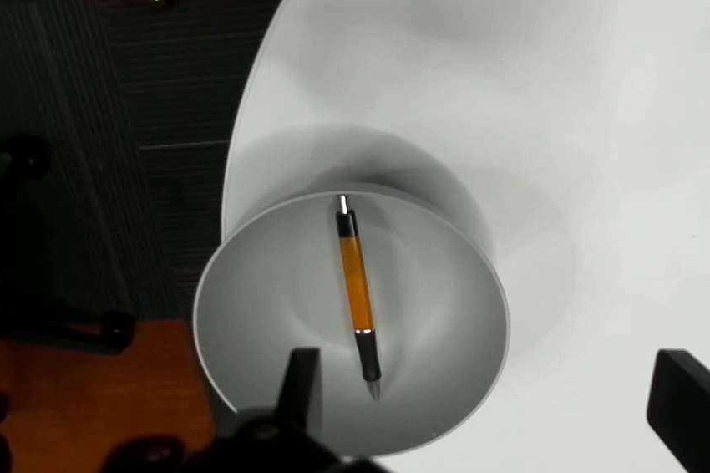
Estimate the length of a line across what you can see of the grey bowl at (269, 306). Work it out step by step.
Real span: about 16.8 cm
Edge pixels: (211, 258), (497, 375)
Apparent span = sqrt((497 - 211)^2 + (375 - 258)^2) = 309 px
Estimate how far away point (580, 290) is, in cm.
39.0
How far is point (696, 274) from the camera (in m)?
0.381
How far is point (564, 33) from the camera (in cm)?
31.6
